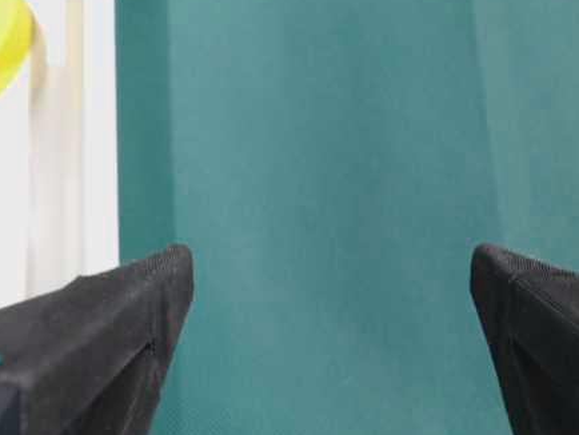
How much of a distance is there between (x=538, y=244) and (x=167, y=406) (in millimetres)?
138

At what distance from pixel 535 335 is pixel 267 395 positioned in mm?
158

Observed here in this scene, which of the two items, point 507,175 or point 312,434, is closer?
point 312,434

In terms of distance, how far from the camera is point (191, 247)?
297mm

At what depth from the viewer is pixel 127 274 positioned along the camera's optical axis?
0.462 ft

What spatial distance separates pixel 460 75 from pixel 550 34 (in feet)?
0.128

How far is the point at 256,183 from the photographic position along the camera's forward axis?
1.001 ft

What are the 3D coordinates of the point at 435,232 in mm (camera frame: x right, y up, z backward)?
(51, -5, -297)

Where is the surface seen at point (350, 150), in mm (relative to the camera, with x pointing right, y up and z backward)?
(22, 24, -309)

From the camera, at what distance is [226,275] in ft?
0.963

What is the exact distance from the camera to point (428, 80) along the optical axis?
12.49 inches

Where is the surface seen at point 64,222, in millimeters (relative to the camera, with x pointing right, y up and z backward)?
(-79, -2, -301)

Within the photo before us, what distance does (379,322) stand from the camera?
0.940ft

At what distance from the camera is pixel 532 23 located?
1.063 ft

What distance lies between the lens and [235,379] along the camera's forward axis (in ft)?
0.921

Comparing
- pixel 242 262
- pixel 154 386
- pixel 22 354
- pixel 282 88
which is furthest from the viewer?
pixel 282 88

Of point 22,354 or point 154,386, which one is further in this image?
point 154,386

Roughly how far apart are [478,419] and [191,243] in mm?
114

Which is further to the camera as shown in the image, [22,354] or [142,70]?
[142,70]

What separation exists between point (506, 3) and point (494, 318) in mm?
202

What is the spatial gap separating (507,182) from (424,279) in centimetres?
4.8

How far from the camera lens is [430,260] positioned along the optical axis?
293 mm

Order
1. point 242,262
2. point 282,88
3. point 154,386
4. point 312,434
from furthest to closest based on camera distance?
point 282,88 → point 242,262 → point 312,434 → point 154,386
